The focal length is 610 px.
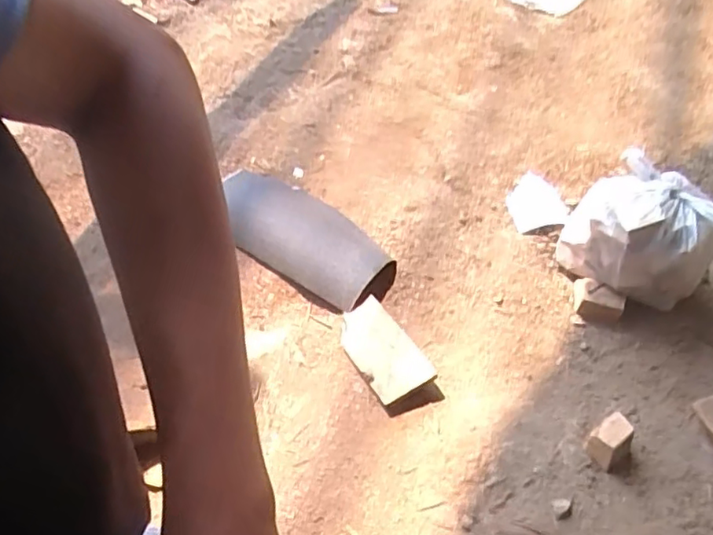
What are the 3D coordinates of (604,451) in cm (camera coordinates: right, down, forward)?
(24.6, 18.2, 58.8)

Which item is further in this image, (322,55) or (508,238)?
(322,55)

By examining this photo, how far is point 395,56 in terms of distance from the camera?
950 mm

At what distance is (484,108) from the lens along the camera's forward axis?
2.971 ft

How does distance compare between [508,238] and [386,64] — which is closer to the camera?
[508,238]

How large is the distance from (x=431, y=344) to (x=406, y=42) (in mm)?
525

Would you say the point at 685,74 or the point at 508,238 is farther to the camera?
the point at 685,74

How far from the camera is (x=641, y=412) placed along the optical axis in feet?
2.039

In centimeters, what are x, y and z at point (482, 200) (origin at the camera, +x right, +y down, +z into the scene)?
(16.5, -8.7, 79.6)

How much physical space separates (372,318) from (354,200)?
18.3 centimetres

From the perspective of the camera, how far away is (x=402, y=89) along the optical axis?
913 millimetres

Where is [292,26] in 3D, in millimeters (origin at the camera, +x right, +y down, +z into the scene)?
(-99, -376, 969)

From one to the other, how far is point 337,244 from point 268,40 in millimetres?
402

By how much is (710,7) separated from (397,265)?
2.770 ft

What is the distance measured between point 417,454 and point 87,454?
310 millimetres

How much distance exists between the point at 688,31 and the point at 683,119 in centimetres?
23.9

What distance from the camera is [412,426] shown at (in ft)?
1.977

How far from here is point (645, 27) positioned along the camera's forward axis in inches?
40.74

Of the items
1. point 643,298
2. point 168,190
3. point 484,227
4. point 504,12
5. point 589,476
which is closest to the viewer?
point 168,190

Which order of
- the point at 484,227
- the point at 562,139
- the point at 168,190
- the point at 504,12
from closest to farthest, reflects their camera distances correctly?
the point at 168,190 < the point at 484,227 < the point at 562,139 < the point at 504,12

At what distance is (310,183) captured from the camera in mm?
797

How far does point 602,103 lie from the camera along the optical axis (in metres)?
0.919

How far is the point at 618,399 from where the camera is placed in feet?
2.067
